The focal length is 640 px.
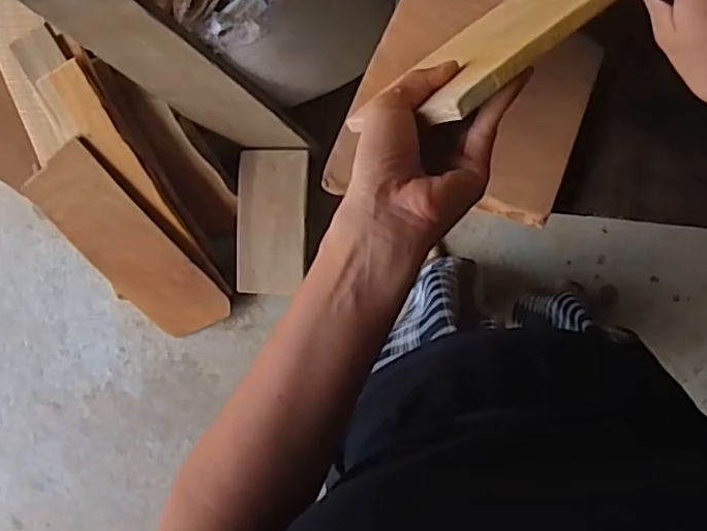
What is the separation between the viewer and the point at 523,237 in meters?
1.26

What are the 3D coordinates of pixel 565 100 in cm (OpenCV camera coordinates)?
(18.1, -14.6, 52.1)

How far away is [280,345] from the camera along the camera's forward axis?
0.33 metres

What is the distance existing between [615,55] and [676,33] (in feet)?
0.76

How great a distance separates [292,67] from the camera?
1.01 m

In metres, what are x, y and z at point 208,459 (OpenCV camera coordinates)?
(-0.081, 0.100, 0.321)

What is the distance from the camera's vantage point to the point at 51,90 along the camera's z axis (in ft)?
3.29

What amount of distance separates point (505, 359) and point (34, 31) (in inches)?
38.08

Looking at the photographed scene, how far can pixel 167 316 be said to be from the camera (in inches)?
51.36

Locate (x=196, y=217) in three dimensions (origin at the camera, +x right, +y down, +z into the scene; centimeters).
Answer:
(-32.0, -9.3, 125.6)

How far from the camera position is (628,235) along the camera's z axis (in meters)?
1.22

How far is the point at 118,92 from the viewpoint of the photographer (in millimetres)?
1039

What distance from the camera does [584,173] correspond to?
0.54 meters

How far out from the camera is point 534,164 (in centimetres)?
52.6
